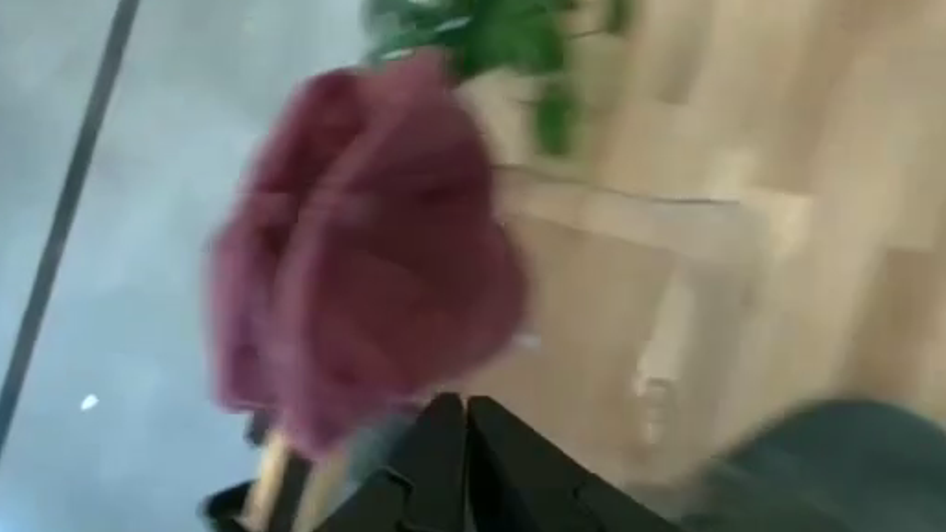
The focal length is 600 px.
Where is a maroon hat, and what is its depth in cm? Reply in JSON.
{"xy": [370, 264], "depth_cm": 27.2}
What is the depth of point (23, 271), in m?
1.658
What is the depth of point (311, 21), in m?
1.468
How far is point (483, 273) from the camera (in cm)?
31.5
